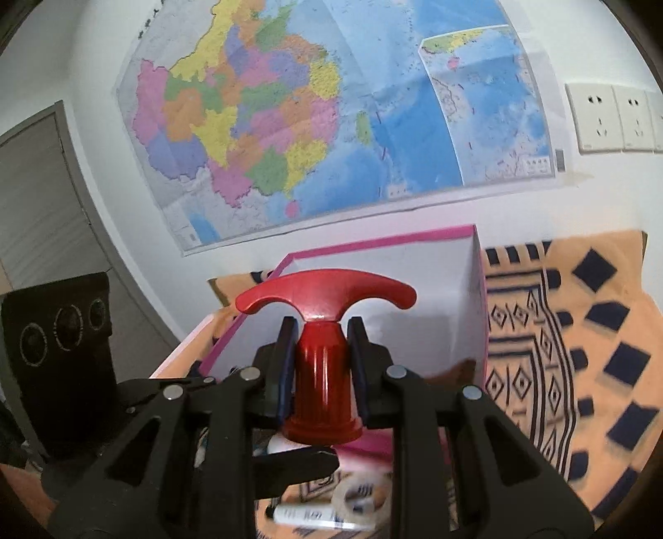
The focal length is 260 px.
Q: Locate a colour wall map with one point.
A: (328, 120)
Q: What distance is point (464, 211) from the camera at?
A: 0.292 metres
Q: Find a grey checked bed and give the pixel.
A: not visible
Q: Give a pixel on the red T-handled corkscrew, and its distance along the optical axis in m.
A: (325, 353), 0.097 metres
